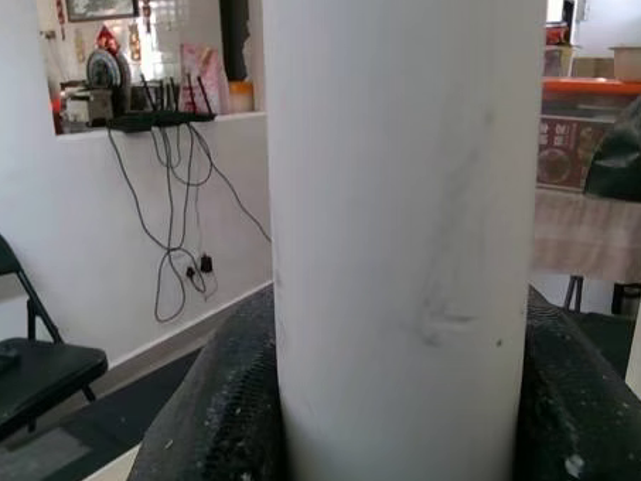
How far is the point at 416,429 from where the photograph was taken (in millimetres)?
61

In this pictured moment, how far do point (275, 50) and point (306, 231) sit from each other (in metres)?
0.020

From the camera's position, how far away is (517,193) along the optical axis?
6.0 centimetres

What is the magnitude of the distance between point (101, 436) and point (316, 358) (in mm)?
577

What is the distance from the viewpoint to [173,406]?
6.7 centimetres

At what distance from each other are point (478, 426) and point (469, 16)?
0.141ft

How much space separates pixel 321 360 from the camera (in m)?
0.062

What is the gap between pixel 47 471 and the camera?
1.709ft

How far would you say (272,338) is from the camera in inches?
2.89

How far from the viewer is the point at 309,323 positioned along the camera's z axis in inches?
2.47

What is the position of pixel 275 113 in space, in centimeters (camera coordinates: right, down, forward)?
(-0.5, -1.4, 6.4)

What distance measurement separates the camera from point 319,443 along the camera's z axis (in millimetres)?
64

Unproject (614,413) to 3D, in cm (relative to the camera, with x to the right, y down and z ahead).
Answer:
(3.1, 1.8, 6.0)

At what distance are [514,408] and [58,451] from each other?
1.905ft

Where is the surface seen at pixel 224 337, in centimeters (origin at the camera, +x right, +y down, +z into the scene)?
(-1.2, 1.3, 7.6)

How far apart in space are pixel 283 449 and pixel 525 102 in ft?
0.156

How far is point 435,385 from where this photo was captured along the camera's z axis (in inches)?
2.38

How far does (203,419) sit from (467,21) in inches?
1.94
